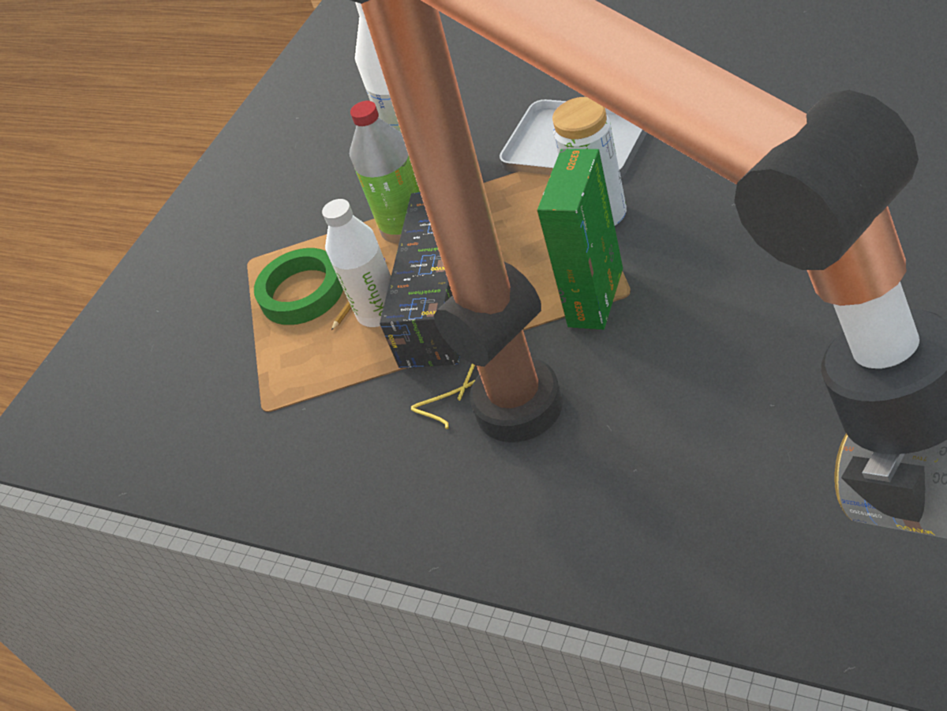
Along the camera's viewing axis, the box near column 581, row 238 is 45.5 in out.
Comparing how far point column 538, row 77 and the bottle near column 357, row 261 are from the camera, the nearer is the bottle near column 357, row 261.
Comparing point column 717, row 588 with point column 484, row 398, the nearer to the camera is point column 717, row 588.
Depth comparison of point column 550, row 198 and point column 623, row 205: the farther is point column 623, row 205.
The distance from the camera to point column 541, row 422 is 46.0 in.
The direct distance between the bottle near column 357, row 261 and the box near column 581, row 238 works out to 10.2 in.
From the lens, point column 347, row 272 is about 50.4 in away.
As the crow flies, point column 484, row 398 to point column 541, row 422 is 2.5 in.
